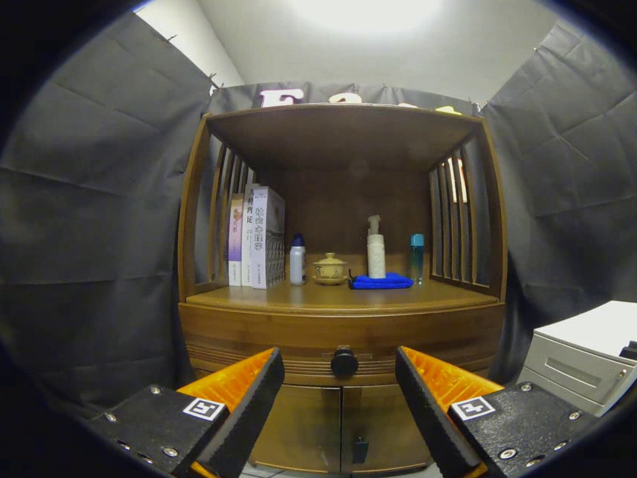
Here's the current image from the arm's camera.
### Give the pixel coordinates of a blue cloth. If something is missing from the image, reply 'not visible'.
(381,281)

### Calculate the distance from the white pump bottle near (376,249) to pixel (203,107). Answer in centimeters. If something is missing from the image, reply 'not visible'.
137 centimetres

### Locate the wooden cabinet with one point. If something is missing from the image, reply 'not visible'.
(340,327)

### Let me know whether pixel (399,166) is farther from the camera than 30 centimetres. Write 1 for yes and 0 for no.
1

